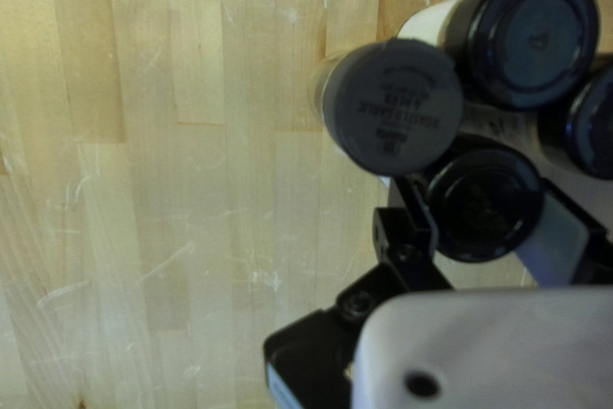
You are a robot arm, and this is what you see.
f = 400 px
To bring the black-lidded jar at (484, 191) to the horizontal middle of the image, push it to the left.
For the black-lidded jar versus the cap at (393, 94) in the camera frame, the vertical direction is down.
